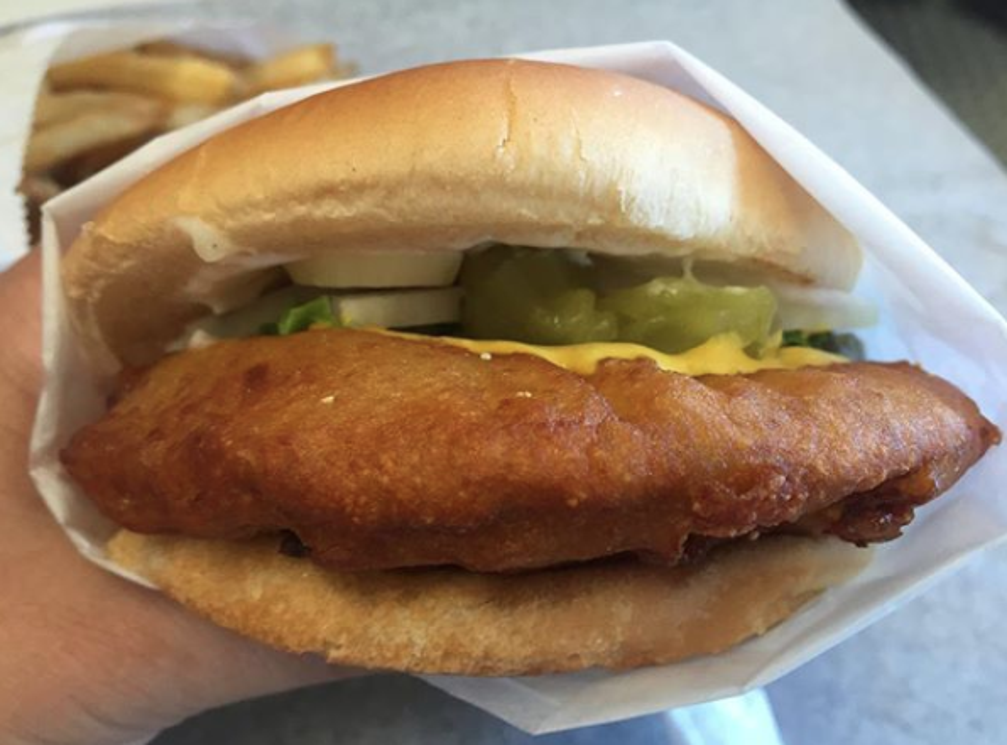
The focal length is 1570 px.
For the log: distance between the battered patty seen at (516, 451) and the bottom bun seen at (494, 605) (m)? 0.031 m
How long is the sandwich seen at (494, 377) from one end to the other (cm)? 13.5 cm
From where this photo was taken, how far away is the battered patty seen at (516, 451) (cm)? 21.1 cm
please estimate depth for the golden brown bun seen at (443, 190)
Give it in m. 0.217 m
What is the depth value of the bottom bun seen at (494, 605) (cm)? 23.1 cm
